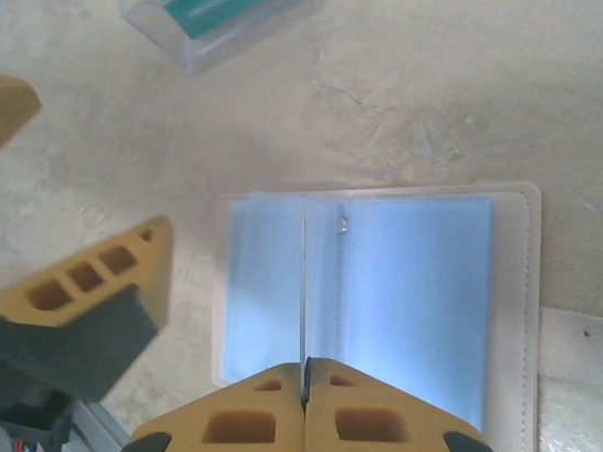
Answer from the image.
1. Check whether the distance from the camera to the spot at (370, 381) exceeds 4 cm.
yep
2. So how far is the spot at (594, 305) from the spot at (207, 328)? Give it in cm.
19.4
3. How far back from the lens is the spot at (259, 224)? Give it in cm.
22.2
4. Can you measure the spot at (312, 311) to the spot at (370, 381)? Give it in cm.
11.6
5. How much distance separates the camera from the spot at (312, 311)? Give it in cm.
19.6
